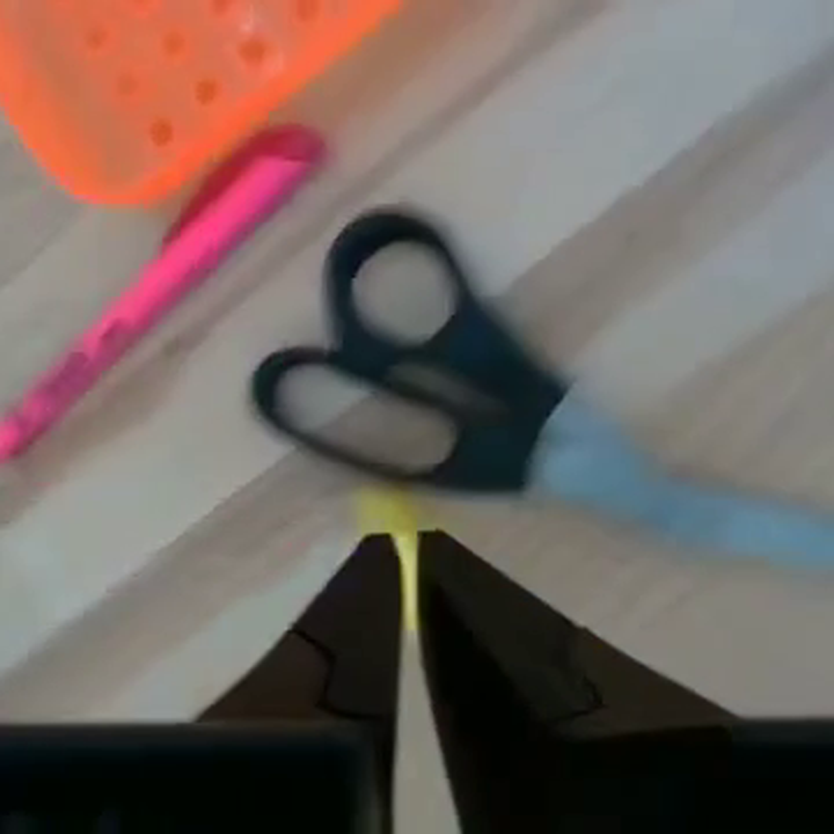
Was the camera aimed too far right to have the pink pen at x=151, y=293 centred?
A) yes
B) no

A)

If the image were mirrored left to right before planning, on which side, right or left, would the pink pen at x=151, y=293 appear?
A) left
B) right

B)

